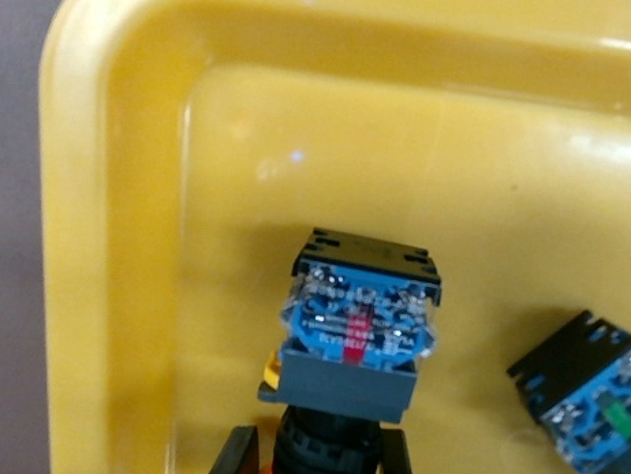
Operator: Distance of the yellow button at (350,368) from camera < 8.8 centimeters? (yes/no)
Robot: no
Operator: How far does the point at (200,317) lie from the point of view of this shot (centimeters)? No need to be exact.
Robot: about 16 centimeters
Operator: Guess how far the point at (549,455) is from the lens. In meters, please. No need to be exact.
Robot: about 0.17 meters
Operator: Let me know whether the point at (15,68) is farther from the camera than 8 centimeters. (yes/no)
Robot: yes
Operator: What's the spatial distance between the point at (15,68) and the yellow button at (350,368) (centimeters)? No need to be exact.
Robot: about 12 centimeters
